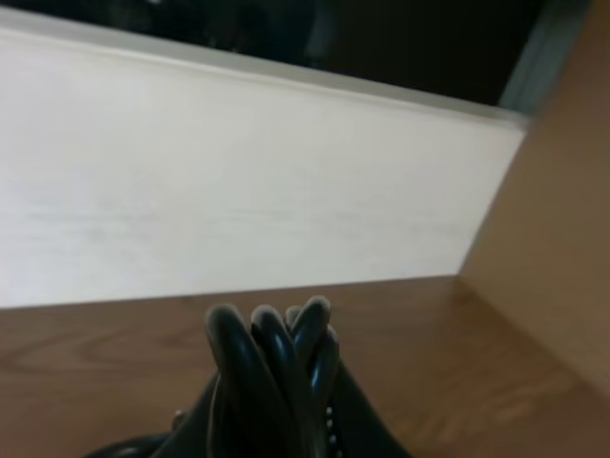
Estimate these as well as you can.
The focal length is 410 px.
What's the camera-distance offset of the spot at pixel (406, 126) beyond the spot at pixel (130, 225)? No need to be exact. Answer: 0.15 m
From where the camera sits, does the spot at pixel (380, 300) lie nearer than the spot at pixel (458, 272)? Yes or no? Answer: yes
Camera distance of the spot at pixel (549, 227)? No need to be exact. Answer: 0.83 m
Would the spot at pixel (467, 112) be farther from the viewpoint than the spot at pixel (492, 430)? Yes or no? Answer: yes
